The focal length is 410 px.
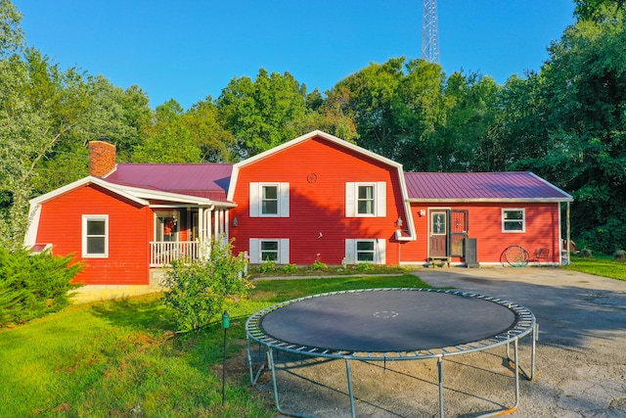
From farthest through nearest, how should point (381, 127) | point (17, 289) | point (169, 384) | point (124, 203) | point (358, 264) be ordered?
point (381, 127), point (358, 264), point (124, 203), point (17, 289), point (169, 384)

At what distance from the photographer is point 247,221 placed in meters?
15.8

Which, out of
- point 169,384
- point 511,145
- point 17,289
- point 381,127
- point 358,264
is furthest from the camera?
point 381,127

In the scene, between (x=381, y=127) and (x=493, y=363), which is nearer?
(x=493, y=363)

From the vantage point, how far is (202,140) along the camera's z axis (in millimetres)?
37188

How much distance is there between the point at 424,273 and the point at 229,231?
7.49 m

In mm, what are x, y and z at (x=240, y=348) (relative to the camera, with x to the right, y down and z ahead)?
(-1141, 2189, 6359)

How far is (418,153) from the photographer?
112 ft

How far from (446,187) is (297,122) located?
23.0 metres

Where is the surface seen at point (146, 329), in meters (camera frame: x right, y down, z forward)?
(-3.12, 2.25, 7.61)

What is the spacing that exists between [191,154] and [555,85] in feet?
80.5

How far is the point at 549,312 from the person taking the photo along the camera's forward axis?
27.3 ft

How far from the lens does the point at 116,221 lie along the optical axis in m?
11.3

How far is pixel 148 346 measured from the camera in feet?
21.7

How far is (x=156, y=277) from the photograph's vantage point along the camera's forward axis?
1150cm

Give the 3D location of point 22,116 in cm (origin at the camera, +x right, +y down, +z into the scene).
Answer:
(-956, -302, 1334)

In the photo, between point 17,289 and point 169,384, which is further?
point 17,289

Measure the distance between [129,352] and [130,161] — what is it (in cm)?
3111

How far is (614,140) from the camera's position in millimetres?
19516

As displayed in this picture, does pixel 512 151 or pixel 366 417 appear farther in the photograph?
pixel 512 151

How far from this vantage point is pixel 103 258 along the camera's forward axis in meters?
11.3

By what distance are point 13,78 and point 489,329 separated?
1581 centimetres

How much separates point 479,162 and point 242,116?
68.4 feet
